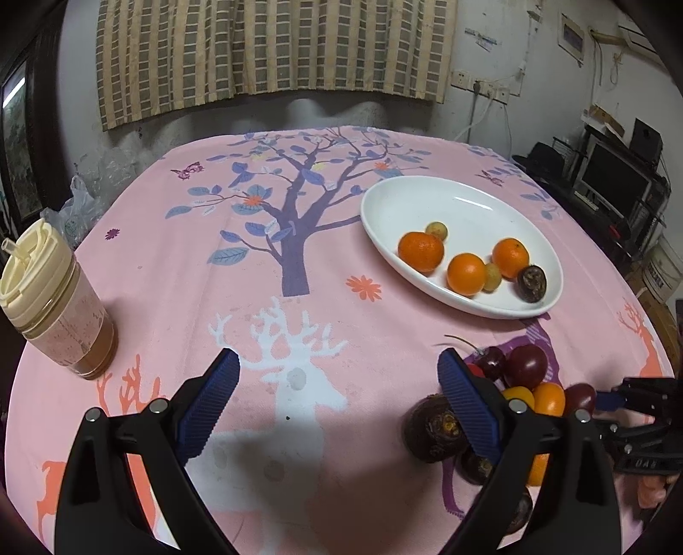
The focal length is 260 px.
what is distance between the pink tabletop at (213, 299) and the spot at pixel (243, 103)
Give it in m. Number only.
0.963

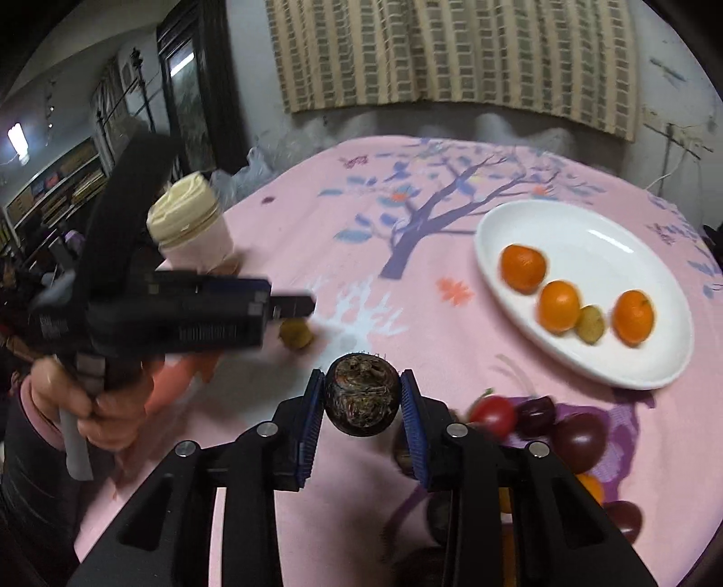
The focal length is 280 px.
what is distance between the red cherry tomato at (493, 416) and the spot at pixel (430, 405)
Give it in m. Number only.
0.068

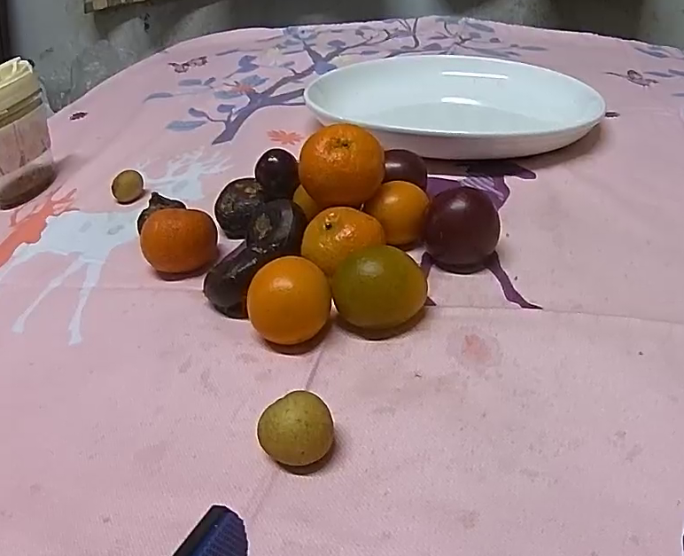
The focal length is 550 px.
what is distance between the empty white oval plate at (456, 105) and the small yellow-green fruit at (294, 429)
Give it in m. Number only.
0.393

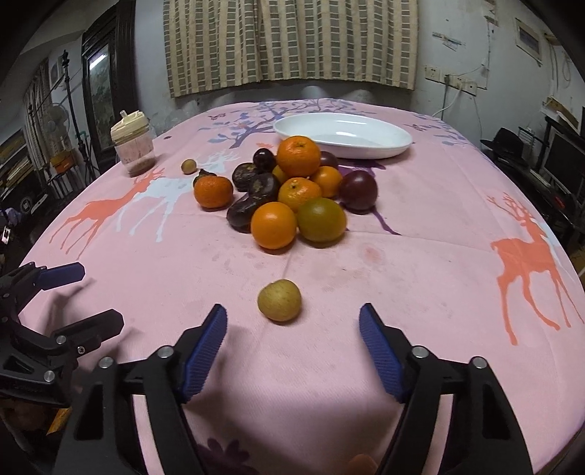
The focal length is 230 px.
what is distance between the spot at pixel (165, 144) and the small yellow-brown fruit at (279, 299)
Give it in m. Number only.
0.544

